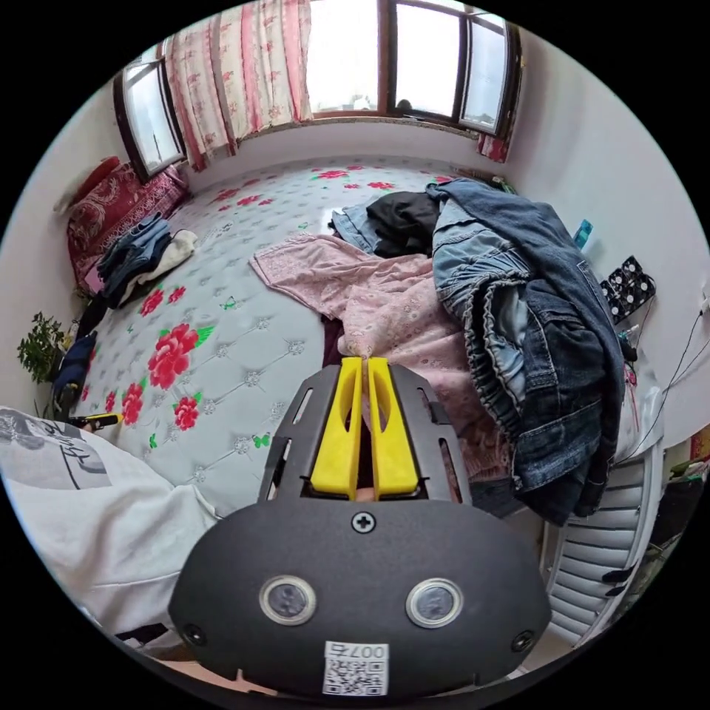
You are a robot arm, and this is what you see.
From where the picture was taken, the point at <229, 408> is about 376 mm away.
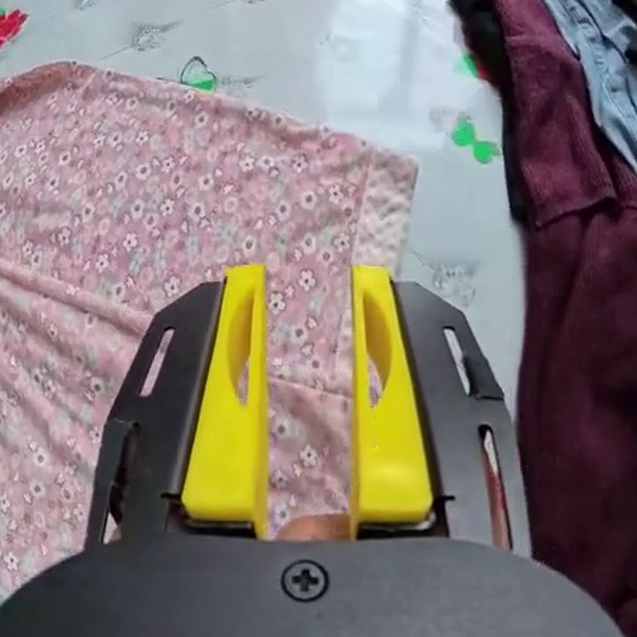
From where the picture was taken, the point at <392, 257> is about 275 mm away.
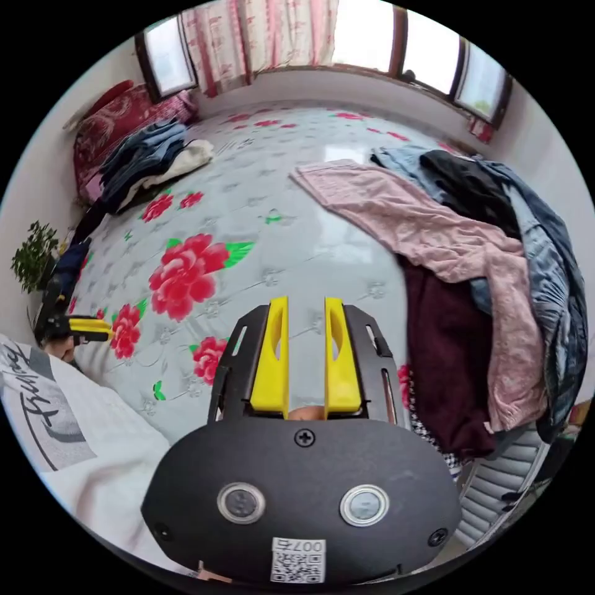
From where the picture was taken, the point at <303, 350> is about 263 mm away.
